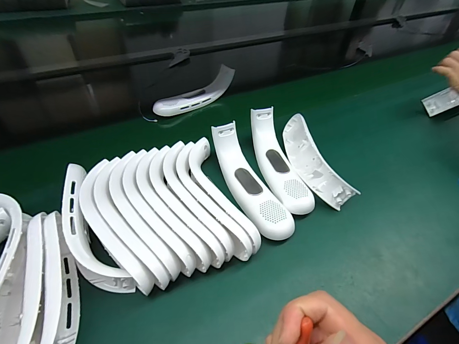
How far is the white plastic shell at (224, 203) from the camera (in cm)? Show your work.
Endpoints: (195, 142), (256, 252)
True size ≈ 17.6 cm
Apparent size = √((256 - 195)² + (252 - 142)²) = 126 px
Focal length ≈ 260 px
Distance from the camera = focal length × true size / apparent size = 260 × 17.6 / 126 = 36.3 cm
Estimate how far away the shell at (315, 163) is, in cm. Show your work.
Endpoints: (285, 125), (344, 204)
True size ≈ 16.5 cm
Apparent size = √((344 - 285)² + (204 - 125)²) = 99 px
Distance from the camera = focal length × true size / apparent size = 260 × 16.5 / 99 = 43.3 cm
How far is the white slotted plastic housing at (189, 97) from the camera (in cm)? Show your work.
Endpoints: (156, 115), (235, 70)
True size ≈ 19.8 cm
Apparent size = √((235 - 156)² + (115 - 70)²) = 91 px
Distance from the camera = focal length × true size / apparent size = 260 × 19.8 / 91 = 56.6 cm
